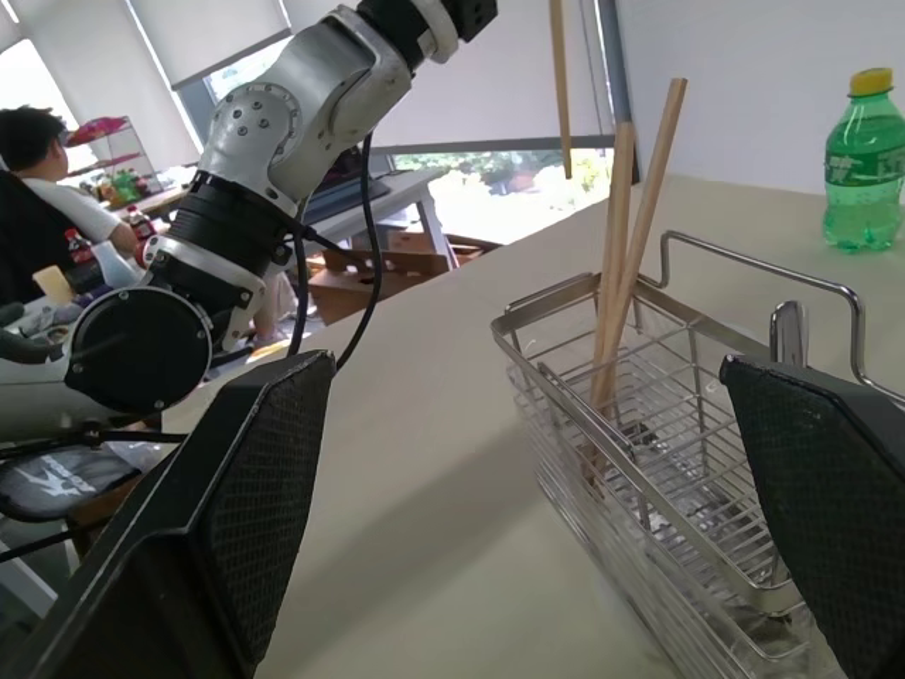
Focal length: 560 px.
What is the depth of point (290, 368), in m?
0.087
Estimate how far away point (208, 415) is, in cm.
7.1
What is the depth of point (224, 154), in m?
0.287
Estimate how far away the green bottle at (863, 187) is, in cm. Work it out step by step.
True size ≈ 15.9 cm
Endpoints: (862, 250), (867, 71)
Size in pixels = √((867 - 862)² + (250 - 71)²) = 179 px
Depth = focal length · true size / size in pixels = 560 · 15.9 / 179 = 49.7 cm
